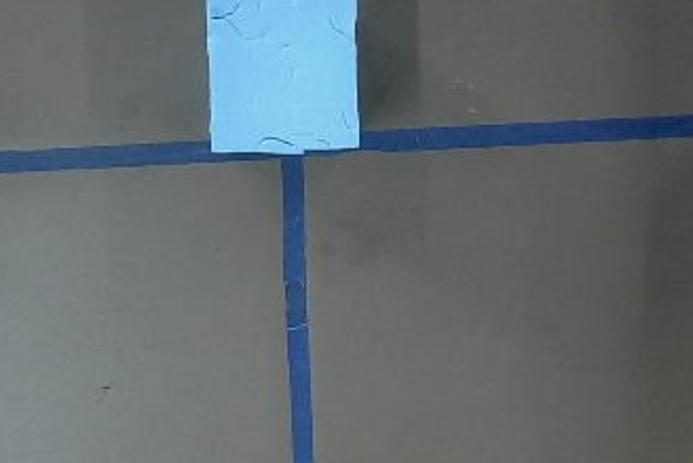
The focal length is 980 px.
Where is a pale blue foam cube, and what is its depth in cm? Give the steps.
Position in the image: (284, 47)
Edge pixels: (210, 73), (356, 71)
Size in the image = √((356 - 210)² + (73 - 71)²) = 146 px
Physical size ≈ 5.7 cm
Depth = focal length × physical size / size in the image = 980 × 5.7 / 146 = 38.3 cm
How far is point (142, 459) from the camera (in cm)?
47.8
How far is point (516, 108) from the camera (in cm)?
44.3
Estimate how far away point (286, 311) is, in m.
0.46
